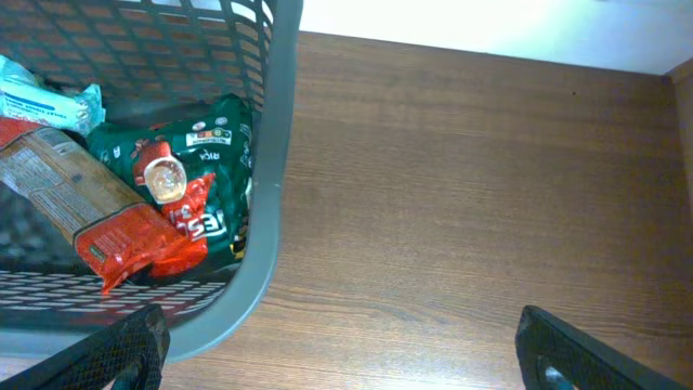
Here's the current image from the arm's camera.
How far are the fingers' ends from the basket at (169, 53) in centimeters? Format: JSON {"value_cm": 39.1}
